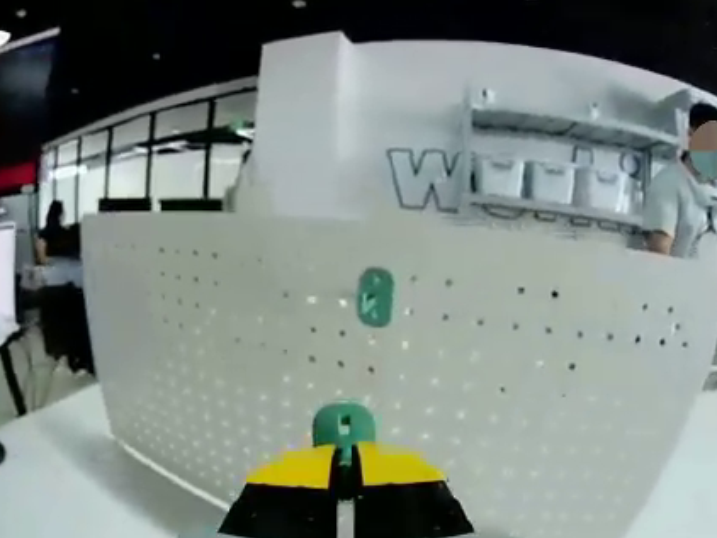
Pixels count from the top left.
From the camera's point of view, which is nearer: the white pegboard near x=474, y=367 or the green hook near x=342, y=426?
The green hook

The point at x=527, y=65 or the point at x=566, y=515: which one is farther away from the camera?
The point at x=527, y=65

Depth of the point at x=355, y=162 from the viewer (feet)? A rough figure will do.
9 feet

